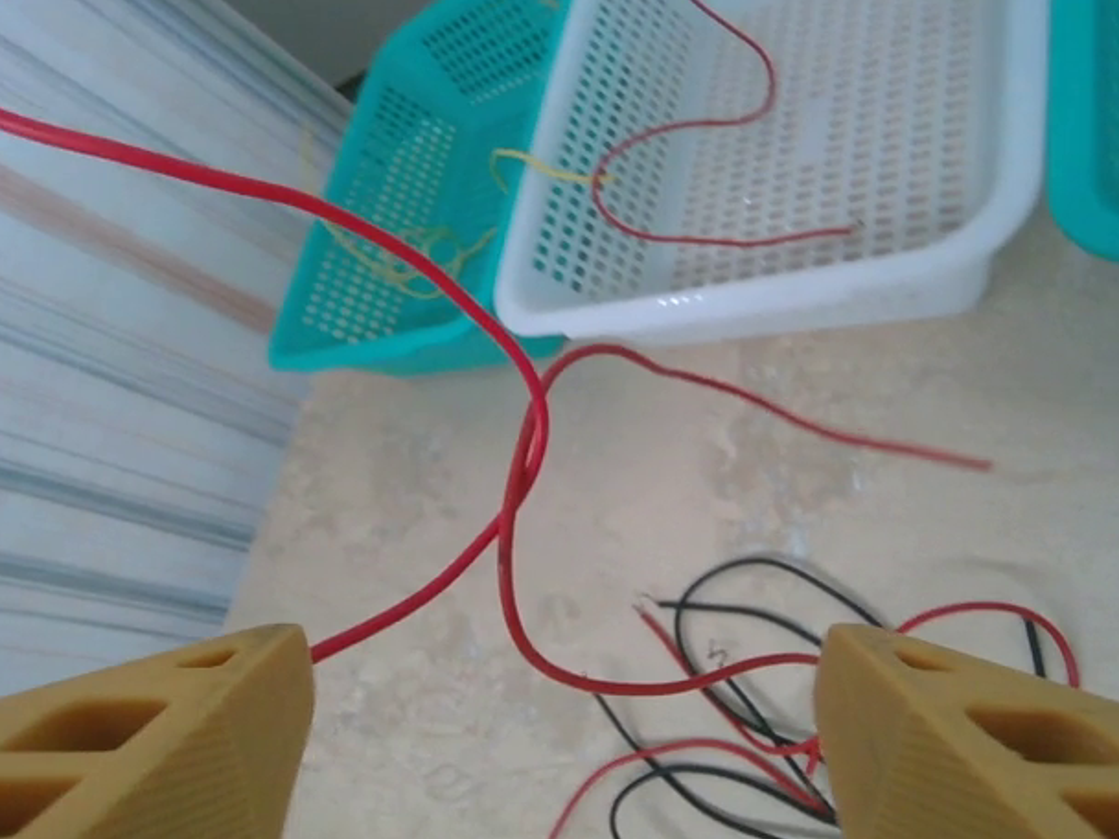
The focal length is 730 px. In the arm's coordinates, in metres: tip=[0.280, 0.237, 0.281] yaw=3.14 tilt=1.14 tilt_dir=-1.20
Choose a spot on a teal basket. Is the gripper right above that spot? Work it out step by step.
Teal basket: pixel (1101, 46)
Spot straight below the gripper: (1010, 771)
Error right in the picture ≈ 0.111 m
Error up in the picture ≈ 0.215 m
Picture right, in the arm's axes = (cos(yaw), sin(yaw)) = (cos(3.14), sin(3.14)) = (-1.000, 0.002)
Picture up, in the arm's axes = (-sin(yaw), cos(yaw)) = (-0.002, -1.000)
Move = error right × picture right + error up × picture up = 0.111 × (-1.000, 0.002) + 0.215 × (-0.002, -1.000) = (-0.111, -0.215) m
Target = tip + move = (0.280, 0.237) + (-0.111, -0.215) = (0.169, 0.022) m
Length of the move = √((-0.111)² + (-0.215)²) = 0.242 m
Lined up (within 0.02 m)? 0.242 ≥ 0.02, so no
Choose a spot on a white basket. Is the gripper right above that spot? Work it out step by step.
White basket: pixel (904, 129)
Spot straight below the gripper: (1010, 771)
Error right in the picture ≈ 0.041 m, after correcting for the viewing angle (in raw pixels, the point is left of the landing spot)
Error up in the picture ≈ 0.312 m
Picture right, in the arm's axes = (cos(yaw), sin(yaw)) = (cos(3.14), sin(3.14)) = (-1.000, 0.002)
Picture up, in the arm's axes = (-sin(yaw), cos(yaw)) = (-0.002, -1.000)
Move = error right × picture right + error up × picture up = 0.041 × (-1.000, 0.002) + 0.312 × (-0.002, -1.000) = (-0.042, -0.312) m
Target = tip + move = (0.280, 0.237) + (-0.042, -0.312) = (0.238, -0.075) m
Length of the move = √((-0.042)² + (-0.312)²) = 0.315 m
Lined up (within 0.02 m)? 0.315 ≥ 0.02, so no
